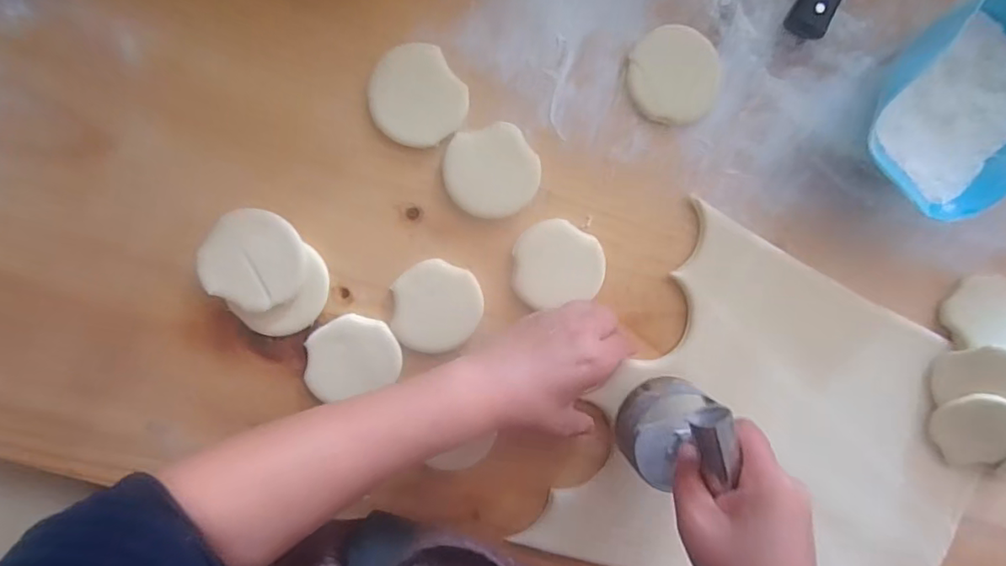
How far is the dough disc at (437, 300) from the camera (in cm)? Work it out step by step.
Edge pixels: (436, 258), (436, 353)
Actual size ≈ 7.3 cm
Apparent size = 353 - 258 = 95 px
Focal length ≈ 570 px
Distance from the camera = focal length × actual size / apparent size = 570 × 7.3 / 95 = 43.8 cm
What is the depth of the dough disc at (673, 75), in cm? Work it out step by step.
Edge pixels: (673, 24), (673, 125)
Actual size ≈ 7.8 cm
Apparent size = 125 - 24 = 101 px
Distance from the camera = focal length × actual size / apparent size = 570 × 7.8 / 101 = 44.0 cm
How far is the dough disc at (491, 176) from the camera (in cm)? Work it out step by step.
Edge pixels: (441, 170), (541, 170)
Actual size ≈ 7.5 cm
Apparent size = 541 - 441 = 100 px
Distance from the camera = focal length × actual size / apparent size = 570 × 7.5 / 100 = 42.8 cm
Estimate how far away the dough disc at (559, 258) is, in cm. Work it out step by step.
Edge pixels: (512, 265), (606, 265)
Actual size ≈ 7.3 cm
Apparent size = 606 - 512 = 94 px
Distance from the camera = focal length × actual size / apparent size = 570 × 7.3 / 94 = 44.3 cm
